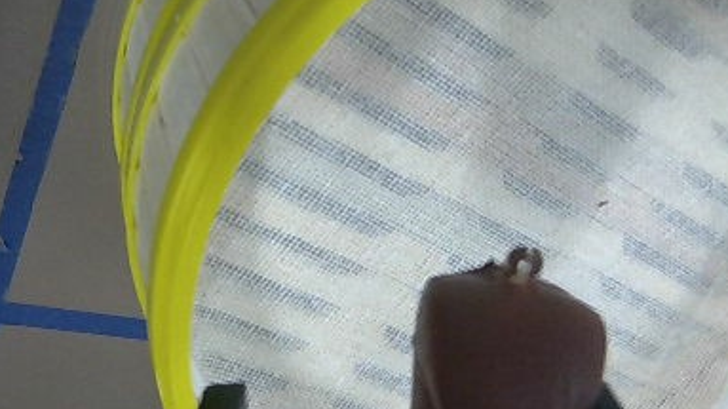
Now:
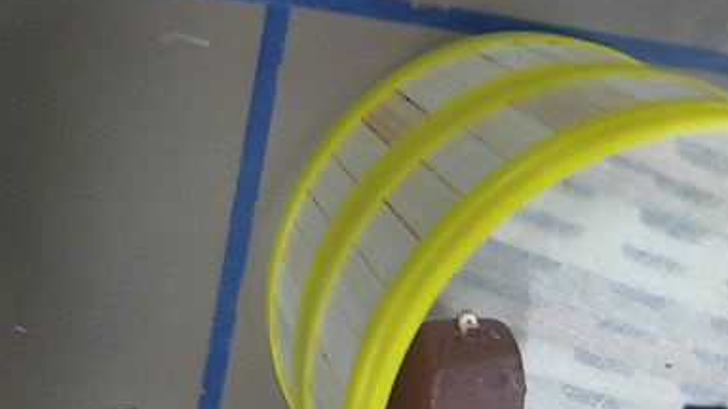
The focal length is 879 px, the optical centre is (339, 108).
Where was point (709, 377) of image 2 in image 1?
[658, 239]
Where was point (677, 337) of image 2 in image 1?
[632, 181]
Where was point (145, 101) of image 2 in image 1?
out of view
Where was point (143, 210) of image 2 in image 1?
out of view
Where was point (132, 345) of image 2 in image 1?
out of view
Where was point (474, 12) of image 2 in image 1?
out of view
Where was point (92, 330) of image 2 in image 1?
out of view
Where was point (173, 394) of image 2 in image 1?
out of view
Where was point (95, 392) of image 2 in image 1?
out of view
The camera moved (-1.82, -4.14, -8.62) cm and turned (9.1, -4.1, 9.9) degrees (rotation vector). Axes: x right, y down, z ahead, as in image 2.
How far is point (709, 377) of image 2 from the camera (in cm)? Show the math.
Same point in image 1: (658, 239)
Lens distortion: small
Corrected for the turn = (658, 239) rotated by (-9.1, 4.1, -9.9) degrees = (775, 325)
Disparity in x = 775 − 709 = 66 px
Pixels from centre = 775 − 339 = 436 px
Depth = (focal length × move right − pixels from centre × move ahead) ÷ disparity = (879 × (-1.82) − 436 × (-8.62)) ÷ 66 = (-1599.78 − (-3758.32)) ÷ 66 = 2158.54 ÷ 66 = 32.7 cm
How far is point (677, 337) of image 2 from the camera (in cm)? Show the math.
Same point in image 1: (632, 181)
Lens distortion: small
Corrected for the turn = (632, 181) rotated by (-9.1, 4.1, -9.9) degrees = (732, 268)
Disparity in y = 268 − 337 = -69 px
Pixels from centre = 268 − 108 = 160 px
Depth = (focal length × move down − pixels from centre × move ahead) ÷ disparity = (879 × (-4.14) − 160 × (-8.62)) ÷ (-69) = (-3639.06 − (-1379.2)) ÷ (-69) = -2259.86 ÷ (-69) = 32.8 cm
